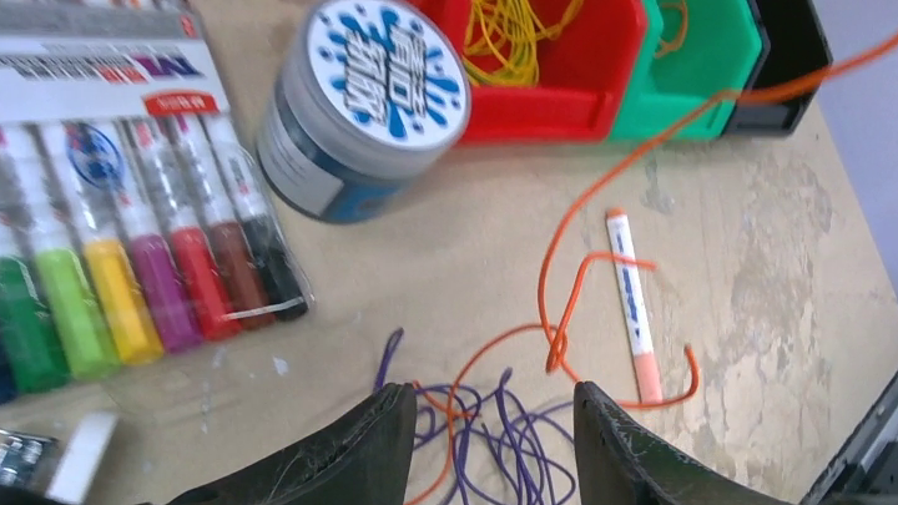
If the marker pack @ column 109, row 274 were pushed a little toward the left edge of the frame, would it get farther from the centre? yes
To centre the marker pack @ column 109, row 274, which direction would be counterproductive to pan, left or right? right
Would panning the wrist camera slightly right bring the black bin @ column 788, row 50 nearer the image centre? yes
